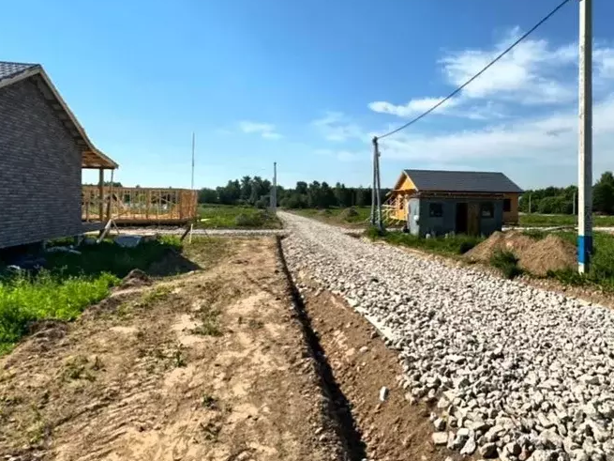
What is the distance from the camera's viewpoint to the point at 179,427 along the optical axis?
4.25 metres

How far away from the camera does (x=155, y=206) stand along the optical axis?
28.5m

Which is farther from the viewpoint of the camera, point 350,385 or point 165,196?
point 165,196

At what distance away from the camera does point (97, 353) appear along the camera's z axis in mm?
6281

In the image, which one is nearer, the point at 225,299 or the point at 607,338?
the point at 607,338

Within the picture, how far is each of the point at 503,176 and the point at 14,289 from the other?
24469 mm

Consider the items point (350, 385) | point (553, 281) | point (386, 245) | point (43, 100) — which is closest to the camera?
point (350, 385)

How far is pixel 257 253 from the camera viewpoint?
17315 mm

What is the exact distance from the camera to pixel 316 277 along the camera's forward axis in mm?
12174

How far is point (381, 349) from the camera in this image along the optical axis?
5980mm

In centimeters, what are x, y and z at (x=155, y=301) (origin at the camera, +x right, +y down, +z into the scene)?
(-274, 130, 914)

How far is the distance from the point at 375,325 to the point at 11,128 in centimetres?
1189

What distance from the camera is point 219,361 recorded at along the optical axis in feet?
19.2

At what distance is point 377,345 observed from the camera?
244 inches

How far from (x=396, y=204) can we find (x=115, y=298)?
25474 millimetres

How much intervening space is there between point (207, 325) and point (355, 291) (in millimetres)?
3439

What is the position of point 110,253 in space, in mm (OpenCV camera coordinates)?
(-6136, 716, 15794)

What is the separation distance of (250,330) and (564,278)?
6.82 m

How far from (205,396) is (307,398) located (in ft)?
3.24

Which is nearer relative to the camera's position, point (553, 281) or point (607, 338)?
point (607, 338)

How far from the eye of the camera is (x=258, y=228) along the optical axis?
32511mm

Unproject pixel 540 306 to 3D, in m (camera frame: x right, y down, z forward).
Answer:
(4.13, 1.35, 7.92)

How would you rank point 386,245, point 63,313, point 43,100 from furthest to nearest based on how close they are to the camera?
point 386,245
point 43,100
point 63,313
